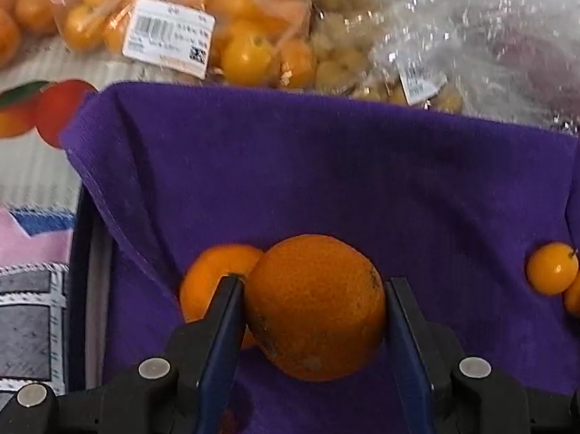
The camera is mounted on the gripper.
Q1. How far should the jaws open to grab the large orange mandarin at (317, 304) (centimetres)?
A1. Best guess: 3.6 cm.

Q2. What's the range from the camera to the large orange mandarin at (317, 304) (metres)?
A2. Looks like 0.098 m.

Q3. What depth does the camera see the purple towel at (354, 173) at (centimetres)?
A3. It's 23.2 cm away.

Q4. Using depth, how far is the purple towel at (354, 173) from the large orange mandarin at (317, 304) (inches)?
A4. About 5.5 in apart.

